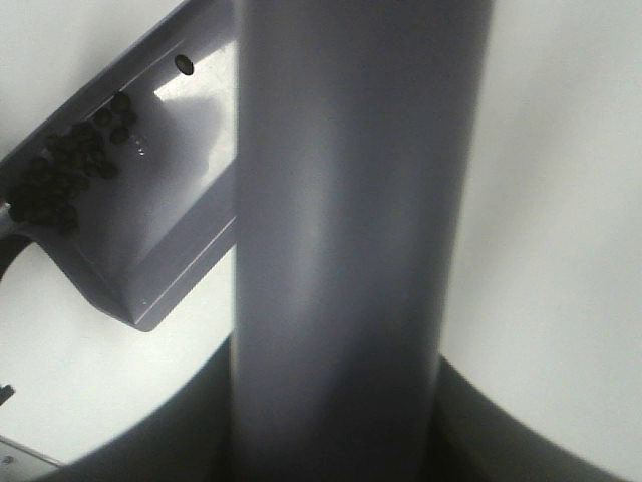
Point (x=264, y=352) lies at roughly 3.0 in from the camera.
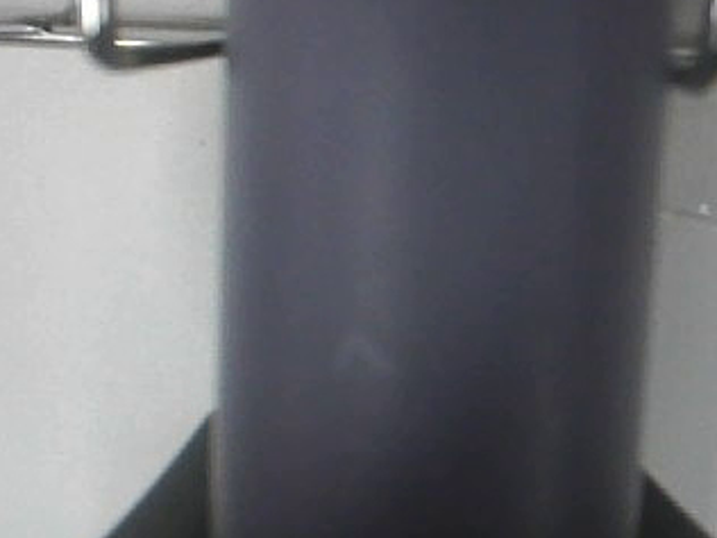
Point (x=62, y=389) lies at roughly 7.7 in from the camera.
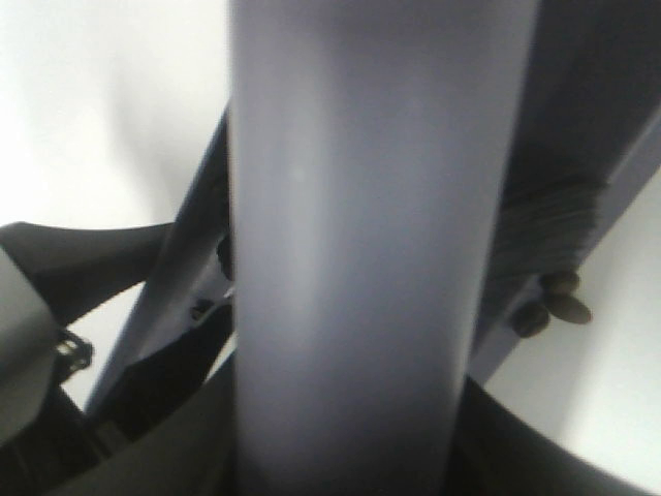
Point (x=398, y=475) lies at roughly 3.0 in from the camera.
